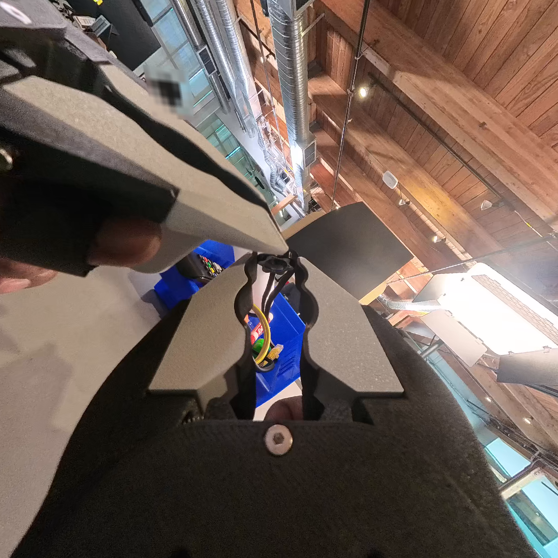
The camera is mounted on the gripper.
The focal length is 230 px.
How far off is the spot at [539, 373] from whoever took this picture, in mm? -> 481
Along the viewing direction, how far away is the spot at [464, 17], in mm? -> 1916
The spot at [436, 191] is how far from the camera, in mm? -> 3279
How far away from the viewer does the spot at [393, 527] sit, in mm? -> 40
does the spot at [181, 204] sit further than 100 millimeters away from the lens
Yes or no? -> no
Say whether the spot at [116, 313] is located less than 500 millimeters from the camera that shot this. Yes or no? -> yes
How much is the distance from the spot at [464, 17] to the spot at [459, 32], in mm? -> 99
